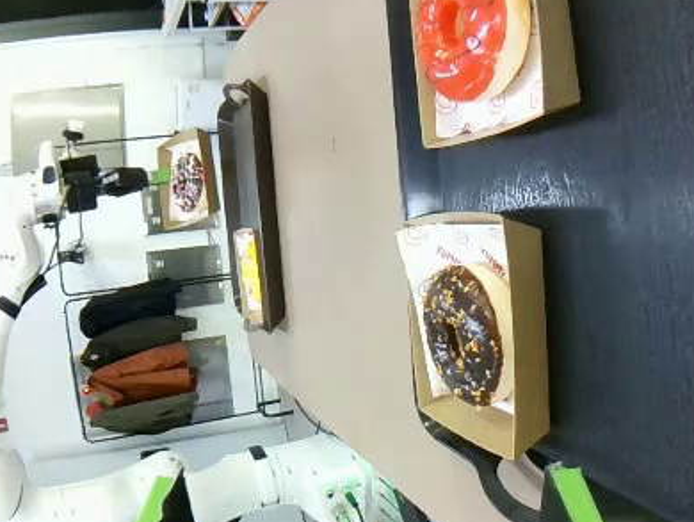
Operator: Distance of the spot at (273, 146) from the lens?
Robot: Around 92.9 cm.
Operator: Is it the case that the spot at (586, 56) lies farther from the camera than the spot at (522, 134)?
Robot: No.
Operator: Camera-to-spot at (561, 269) range?
Robot: Around 35.6 cm.
